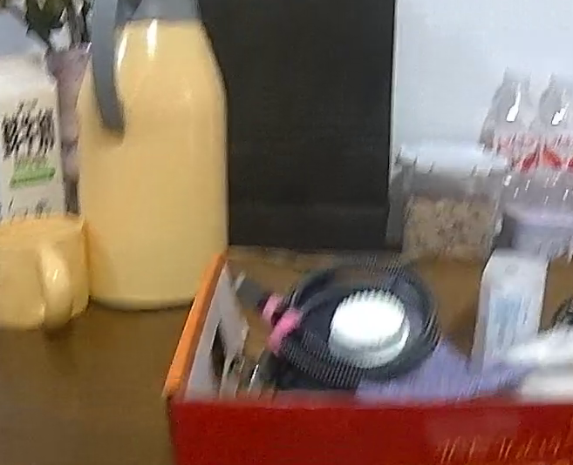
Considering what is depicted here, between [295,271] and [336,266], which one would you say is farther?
[295,271]

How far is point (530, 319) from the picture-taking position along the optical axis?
0.387 metres

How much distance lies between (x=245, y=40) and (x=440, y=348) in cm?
39.9

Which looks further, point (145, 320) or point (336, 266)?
point (145, 320)

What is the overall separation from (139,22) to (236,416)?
0.386 m

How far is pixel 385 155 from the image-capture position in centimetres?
67.2

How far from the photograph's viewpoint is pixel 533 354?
33.3 centimetres

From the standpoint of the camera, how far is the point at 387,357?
32.0 centimetres

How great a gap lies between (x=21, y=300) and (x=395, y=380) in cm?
33.3

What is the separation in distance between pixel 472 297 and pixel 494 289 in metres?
0.094

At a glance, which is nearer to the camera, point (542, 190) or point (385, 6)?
point (385, 6)

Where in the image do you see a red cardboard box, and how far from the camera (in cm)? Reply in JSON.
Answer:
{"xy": [474, 445], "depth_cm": 26.5}

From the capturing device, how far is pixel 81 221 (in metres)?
0.562

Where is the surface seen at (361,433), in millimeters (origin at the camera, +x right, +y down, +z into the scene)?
(31, 84, 262)

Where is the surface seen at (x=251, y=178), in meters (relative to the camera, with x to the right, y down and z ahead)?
(-0.037, -0.058, 0.686)

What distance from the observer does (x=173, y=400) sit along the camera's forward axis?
261 mm

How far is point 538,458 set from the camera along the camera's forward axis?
26.8 cm

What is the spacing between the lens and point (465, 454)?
266 mm
